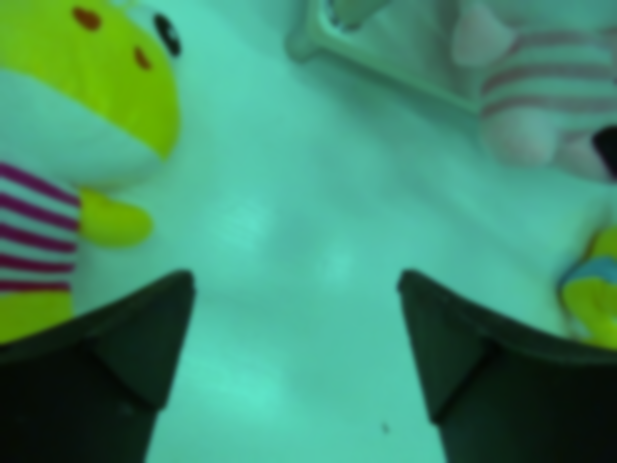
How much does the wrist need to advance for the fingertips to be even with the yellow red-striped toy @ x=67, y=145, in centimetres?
5.6 cm.
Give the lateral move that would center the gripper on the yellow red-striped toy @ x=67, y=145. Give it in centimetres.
Looks like 10.3 cm to the left.
